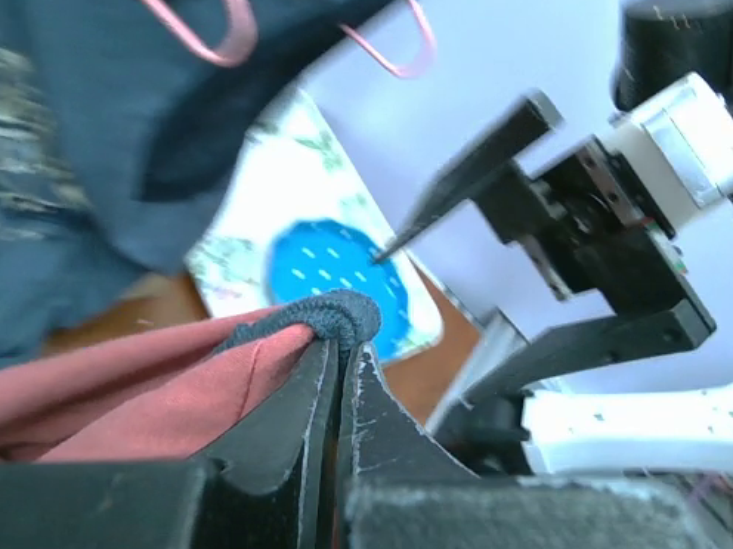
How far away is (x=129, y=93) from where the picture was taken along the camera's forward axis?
0.396 m

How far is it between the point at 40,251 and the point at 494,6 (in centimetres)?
55.4

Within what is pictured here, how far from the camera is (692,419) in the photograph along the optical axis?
464mm

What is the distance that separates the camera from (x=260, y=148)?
2.482 ft

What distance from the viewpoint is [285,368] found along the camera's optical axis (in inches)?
5.05

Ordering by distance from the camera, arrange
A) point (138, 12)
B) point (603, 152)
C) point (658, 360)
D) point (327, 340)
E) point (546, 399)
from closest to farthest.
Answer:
point (327, 340) → point (603, 152) → point (138, 12) → point (546, 399) → point (658, 360)

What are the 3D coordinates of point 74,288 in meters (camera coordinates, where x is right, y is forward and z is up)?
(-0.238, 0.472, -0.011)

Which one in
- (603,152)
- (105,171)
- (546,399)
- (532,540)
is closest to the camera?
(532,540)

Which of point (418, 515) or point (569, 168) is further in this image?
point (569, 168)

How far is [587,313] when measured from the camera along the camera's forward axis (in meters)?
0.794

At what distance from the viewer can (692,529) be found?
0.111ft

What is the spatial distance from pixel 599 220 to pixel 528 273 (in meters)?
0.537

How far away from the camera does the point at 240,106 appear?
41.0 cm

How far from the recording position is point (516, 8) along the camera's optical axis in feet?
2.169

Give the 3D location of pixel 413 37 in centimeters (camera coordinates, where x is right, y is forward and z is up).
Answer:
(6.1, 73.9, 30.9)

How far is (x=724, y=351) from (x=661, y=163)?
62.2 centimetres

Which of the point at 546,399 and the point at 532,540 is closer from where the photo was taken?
the point at 532,540

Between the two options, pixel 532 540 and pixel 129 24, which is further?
pixel 129 24

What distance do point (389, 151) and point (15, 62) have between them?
1.697ft

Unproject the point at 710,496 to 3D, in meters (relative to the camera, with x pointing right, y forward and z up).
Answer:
(0.545, 0.905, -0.353)

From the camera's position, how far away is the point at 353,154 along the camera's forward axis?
2.841 ft

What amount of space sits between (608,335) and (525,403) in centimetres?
28.2

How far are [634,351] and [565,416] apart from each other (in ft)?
0.853
